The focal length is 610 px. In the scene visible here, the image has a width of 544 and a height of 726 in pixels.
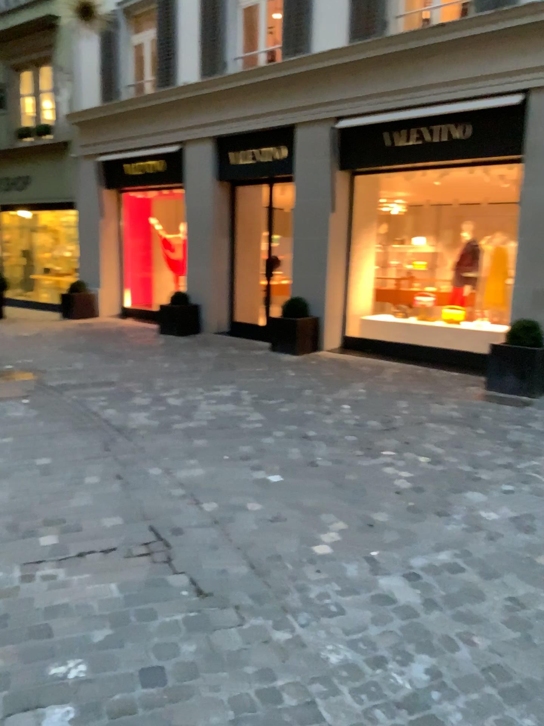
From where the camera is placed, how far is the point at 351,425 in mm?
4848

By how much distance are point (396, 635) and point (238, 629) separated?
57 centimetres

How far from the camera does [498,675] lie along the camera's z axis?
198 centimetres

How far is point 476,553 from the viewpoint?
2.78m

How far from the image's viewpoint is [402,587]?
248 centimetres

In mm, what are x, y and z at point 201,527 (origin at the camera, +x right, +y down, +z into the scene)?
(-346, 857, 3010)

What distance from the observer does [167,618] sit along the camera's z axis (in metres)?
2.24

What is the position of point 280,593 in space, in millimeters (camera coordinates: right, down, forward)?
(39, 955, 2434)

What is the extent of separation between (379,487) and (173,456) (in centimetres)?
139

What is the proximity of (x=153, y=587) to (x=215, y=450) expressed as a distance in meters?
1.77

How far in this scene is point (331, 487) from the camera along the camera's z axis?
3.55 metres

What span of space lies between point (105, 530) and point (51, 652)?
0.93m

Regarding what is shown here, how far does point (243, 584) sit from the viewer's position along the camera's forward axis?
2.49 meters

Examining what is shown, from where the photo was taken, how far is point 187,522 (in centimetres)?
307

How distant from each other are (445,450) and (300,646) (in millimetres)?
2445

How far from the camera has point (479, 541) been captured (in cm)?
290

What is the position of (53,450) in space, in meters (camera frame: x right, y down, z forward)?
(-1.46, 0.64, 4.06)
